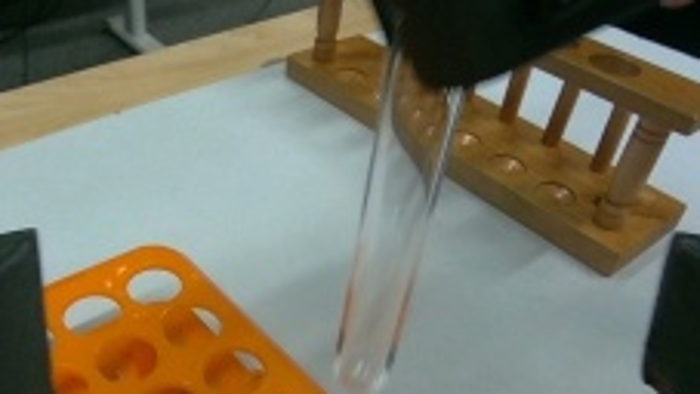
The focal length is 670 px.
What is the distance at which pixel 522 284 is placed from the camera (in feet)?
1.02

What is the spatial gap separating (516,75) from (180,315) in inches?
9.91

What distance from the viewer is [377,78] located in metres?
0.43

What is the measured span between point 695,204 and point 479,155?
0.399 feet

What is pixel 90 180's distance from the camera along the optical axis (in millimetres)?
333

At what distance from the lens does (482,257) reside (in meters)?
0.33

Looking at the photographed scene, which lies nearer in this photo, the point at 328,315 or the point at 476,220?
the point at 328,315

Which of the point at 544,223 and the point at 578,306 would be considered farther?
the point at 544,223

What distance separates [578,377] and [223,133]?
0.742 ft

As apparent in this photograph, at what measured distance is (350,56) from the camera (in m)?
0.45

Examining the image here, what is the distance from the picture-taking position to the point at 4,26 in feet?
6.02

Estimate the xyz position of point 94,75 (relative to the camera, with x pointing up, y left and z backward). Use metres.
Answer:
(0.086, 0.181, -0.463)

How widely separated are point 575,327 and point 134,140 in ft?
0.80

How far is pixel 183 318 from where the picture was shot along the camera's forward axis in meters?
0.21

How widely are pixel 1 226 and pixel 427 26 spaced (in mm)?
266

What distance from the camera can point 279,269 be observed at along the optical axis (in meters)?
0.30

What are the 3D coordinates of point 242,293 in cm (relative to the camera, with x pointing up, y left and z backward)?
(-4.2, 4.7, -28.4)

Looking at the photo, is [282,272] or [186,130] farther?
[186,130]

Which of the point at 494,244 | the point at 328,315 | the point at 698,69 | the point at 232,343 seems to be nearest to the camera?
the point at 232,343

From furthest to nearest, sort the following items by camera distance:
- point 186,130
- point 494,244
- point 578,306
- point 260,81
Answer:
point 260,81 → point 186,130 → point 494,244 → point 578,306

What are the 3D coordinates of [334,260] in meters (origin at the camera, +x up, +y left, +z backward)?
(-0.029, 0.008, -0.309)

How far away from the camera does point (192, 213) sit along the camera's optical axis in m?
0.32

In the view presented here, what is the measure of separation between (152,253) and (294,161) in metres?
0.15
